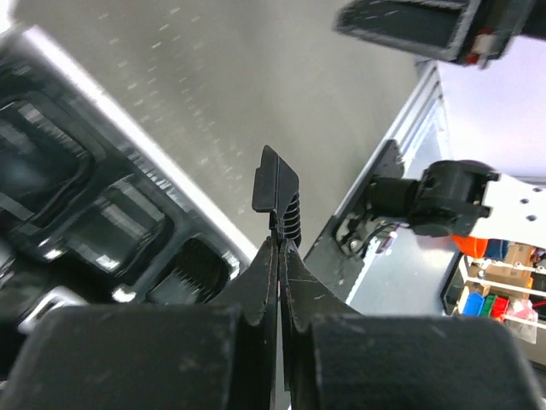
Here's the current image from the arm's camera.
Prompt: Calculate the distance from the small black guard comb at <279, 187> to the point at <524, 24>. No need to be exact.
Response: Roughly 7 inches.

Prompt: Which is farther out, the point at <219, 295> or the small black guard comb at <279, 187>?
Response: The small black guard comb at <279, 187>.

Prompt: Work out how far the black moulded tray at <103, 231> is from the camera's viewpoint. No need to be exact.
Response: Roughly 7 inches.

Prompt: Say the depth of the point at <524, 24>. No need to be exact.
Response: Roughly 7 inches.

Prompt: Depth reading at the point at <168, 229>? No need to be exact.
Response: Roughly 8 inches.

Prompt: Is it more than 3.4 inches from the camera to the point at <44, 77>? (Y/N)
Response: Y.

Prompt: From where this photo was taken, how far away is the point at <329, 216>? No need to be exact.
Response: Roughly 17 inches.

